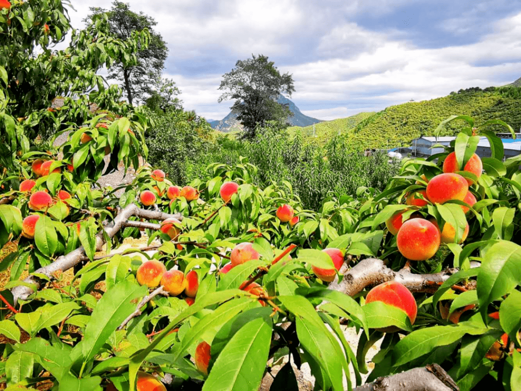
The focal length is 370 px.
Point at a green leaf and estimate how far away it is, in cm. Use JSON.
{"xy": [109, 315], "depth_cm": 47.5}
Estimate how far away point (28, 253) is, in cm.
91.5
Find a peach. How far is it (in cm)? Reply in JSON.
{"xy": [394, 299], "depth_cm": 49.5}
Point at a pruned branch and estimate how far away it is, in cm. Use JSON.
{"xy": [79, 252], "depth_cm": 89.8}
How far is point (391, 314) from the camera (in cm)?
45.1
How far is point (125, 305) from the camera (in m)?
0.489
